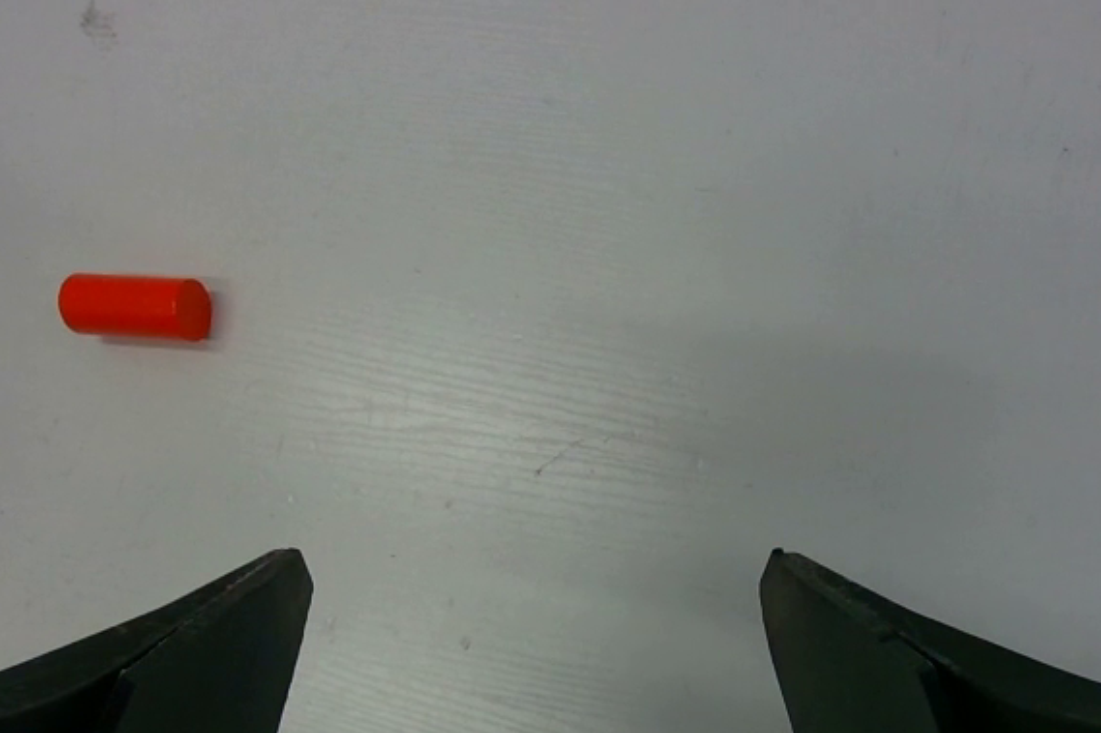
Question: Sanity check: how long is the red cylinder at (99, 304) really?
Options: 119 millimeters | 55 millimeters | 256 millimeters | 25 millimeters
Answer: 55 millimeters

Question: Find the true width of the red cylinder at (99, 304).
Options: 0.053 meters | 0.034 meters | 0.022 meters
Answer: 0.022 meters

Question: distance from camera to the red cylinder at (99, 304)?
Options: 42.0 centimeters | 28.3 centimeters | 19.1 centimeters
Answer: 28.3 centimeters

